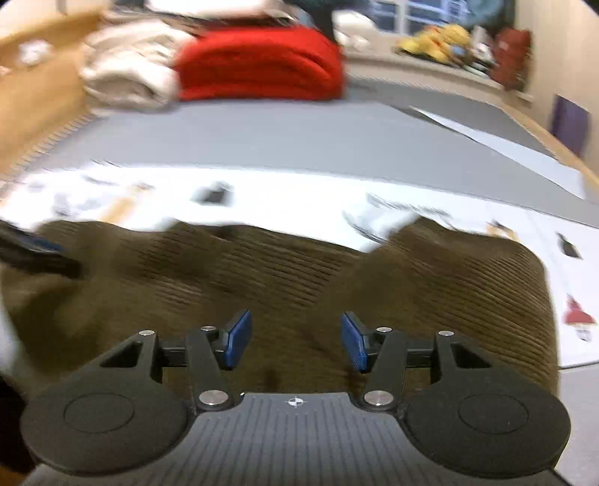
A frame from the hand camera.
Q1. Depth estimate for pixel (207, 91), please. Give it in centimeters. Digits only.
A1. 89.9

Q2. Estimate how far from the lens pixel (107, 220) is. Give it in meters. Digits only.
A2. 0.410

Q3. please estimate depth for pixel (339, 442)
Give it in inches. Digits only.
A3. 1.7

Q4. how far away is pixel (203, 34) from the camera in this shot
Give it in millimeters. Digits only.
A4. 814

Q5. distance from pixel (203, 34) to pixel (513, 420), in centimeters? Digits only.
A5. 127.5

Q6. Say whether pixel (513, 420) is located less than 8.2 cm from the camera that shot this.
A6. Yes

